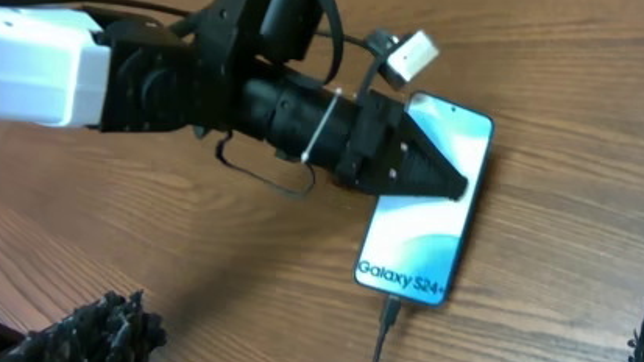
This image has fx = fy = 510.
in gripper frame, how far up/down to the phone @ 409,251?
down 17.0 cm
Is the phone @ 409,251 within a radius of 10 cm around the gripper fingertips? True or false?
false
